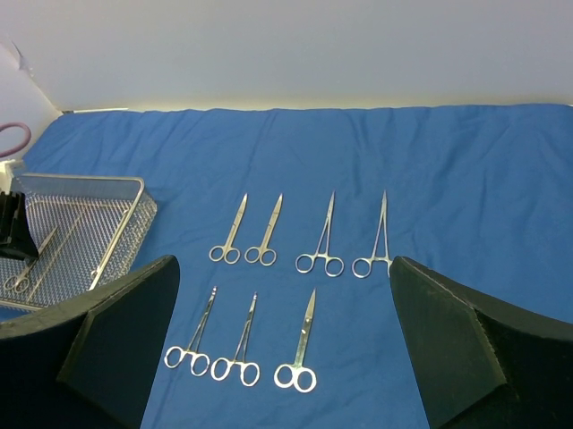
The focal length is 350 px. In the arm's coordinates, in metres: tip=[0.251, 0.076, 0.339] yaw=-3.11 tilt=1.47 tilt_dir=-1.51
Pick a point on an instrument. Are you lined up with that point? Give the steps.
Instrument: pixel (297, 368)
Going straight down, the gripper lands at: (343, 383)
Gap right in the image ≈ -0.056 m
Gap up in the image ≈ 0.019 m
Image right, in the arm's axes = (cos(yaw), sin(yaw)) = (cos(-3.11), sin(-3.11)) = (-1.000, -0.032)
Image up, in the arm's axes = (-sin(yaw), cos(yaw)) = (0.032, -1.000)
Move = gap right × image right + gap up × image up = -0.056 × (-1.000, -0.032) + 0.019 × (0.032, -1.000) = (0.057, -0.017) m
New position = tip + move = (0.251, 0.076) + (0.057, -0.017) = (0.308, 0.059) m
Length of the move = √(0.057² + (-0.017)²) = 0.059 m
Lined up (within 0.02 m)? 0.059 ≥ 0.02, so no
